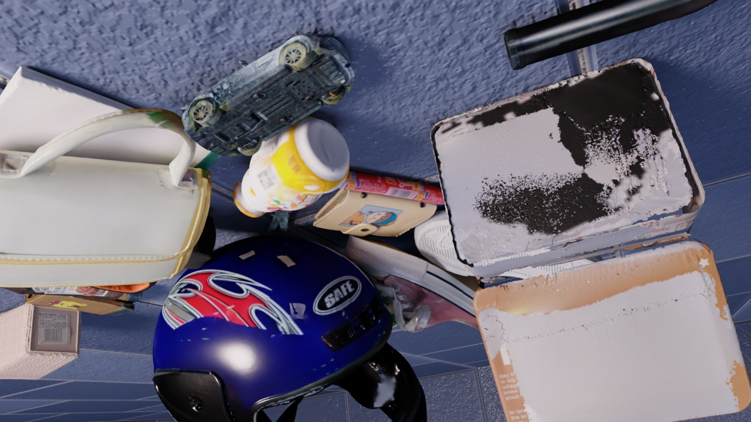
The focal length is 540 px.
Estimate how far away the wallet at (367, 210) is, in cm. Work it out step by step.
Edges: (313, 225), (436, 205)
True size parallel to the image plane ≈ 13.6 cm
Size in the image = sqrt((436 - 313)^2 + (225 - 205)^2) = 125 px
Depth = focal length * true size / size in the image = 540 * 13.6 / 125 = 58.8 cm
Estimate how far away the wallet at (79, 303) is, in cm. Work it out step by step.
Edges: (25, 298), (133, 309)
True size parallel to the image plane ≈ 14.4 cm
Size in the image = sqrt((133 - 25)^2 + (309 - 298)^2) = 109 px
Depth = focal length * true size / size in the image = 540 * 14.4 / 109 = 71.3 cm
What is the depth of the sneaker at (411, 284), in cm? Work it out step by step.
Edges: (346, 256), (473, 304)
True size parallel to the image plane ≈ 16.9 cm
Size in the image = sqrt((473 - 346)^2 + (304 - 256)^2) = 136 px
Depth = focal length * true size / size in the image = 540 * 16.9 / 136 = 67.1 cm
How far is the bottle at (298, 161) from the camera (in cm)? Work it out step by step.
Edges: (234, 202), (345, 140)
True size parallel to the image plane ≈ 10.2 cm
Size in the image = sqrt((345 - 234)^2 + (202 - 140)^2) = 127 px
Depth = focal length * true size / size in the image = 540 * 10.2 / 127 = 43.4 cm
